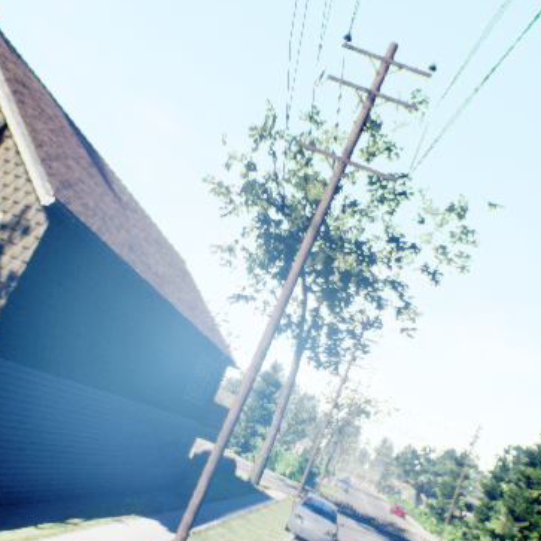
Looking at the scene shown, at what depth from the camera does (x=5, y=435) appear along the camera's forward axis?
10652mm

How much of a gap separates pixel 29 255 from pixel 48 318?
5.50 ft

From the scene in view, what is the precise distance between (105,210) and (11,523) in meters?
8.53

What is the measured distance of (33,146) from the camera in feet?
35.0

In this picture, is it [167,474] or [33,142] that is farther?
[167,474]

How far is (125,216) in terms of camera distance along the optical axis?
16.9 metres

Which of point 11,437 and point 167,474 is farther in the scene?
point 167,474

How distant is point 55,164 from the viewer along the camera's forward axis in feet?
38.2

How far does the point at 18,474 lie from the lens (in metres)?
11.4

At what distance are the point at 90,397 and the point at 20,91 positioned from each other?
8048 millimetres

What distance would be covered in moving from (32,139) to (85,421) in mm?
7711

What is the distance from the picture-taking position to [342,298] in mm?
35332

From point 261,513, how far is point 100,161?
50.5 feet

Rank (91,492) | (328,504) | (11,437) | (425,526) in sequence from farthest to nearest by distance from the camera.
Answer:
1. (425,526)
2. (328,504)
3. (91,492)
4. (11,437)

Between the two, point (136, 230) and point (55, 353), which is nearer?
point (55, 353)

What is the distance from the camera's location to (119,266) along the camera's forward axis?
12.6 metres

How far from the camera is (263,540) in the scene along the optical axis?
14.1 meters

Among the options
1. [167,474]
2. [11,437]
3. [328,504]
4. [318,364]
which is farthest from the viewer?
[318,364]

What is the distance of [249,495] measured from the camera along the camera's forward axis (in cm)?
2265

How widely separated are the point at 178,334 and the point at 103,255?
6.08 meters

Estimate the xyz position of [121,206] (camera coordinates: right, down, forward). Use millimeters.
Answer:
(-5230, -2079, 17249)

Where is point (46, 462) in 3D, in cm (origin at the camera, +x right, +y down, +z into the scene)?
(-615, 531, 1232)

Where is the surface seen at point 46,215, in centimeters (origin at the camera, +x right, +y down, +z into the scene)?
(-481, -109, 1054)
